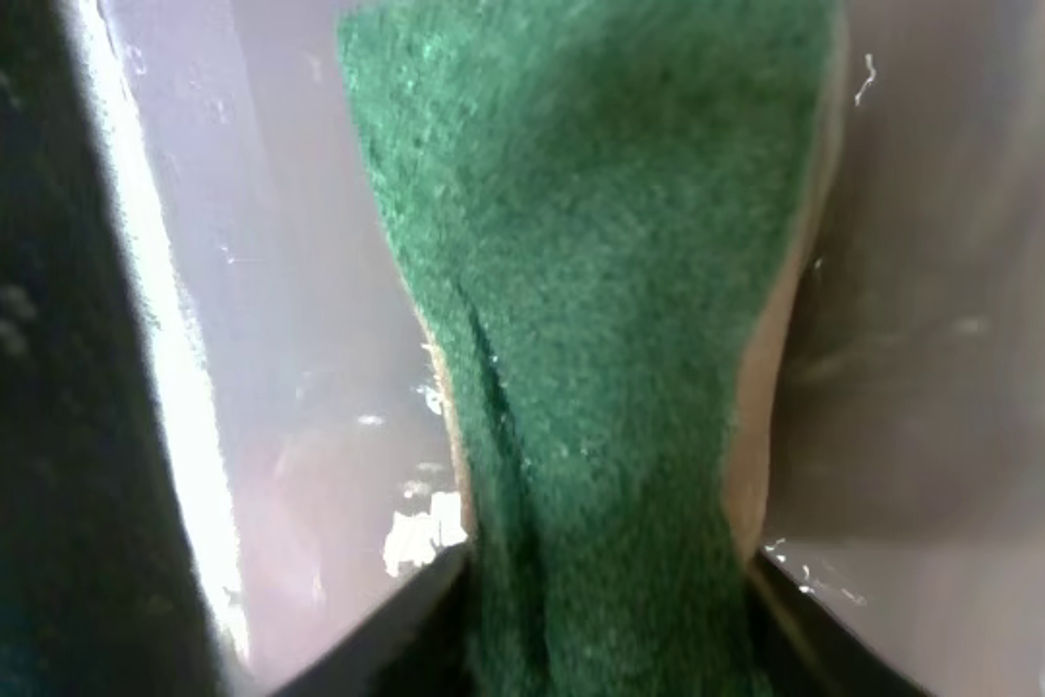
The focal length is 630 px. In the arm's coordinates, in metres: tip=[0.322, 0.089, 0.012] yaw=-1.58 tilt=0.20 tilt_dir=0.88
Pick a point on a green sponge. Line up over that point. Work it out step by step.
Green sponge: pixel (587, 128)
Going straight down, the gripper lands at: (598, 576)
Error right in the image ≈ -0.001 m
Error up in the image ≈ 0.063 m
Image right, in the arm's axes = (cos(yaw), sin(yaw)) = (cos(-1.58), sin(-1.58)) = (-0.009, -1.000)
Image up, in the arm's axes = (-sin(yaw), cos(yaw)) = (1.000, -0.009)
Move = error right × image right + error up × image up = -0.001 × (-0.009, -1.000) + 0.063 × (1.000, -0.009) = (0.063, 0.000) m
New position = tip + move = (0.322, 0.089) + (0.063, 0.000) = (0.385, 0.089) m
Distance to move = √(0.063² + 0.000²) = 0.063 m
Already lined up (within 0.02 m)? 0.063 ≥ 0.02, so no
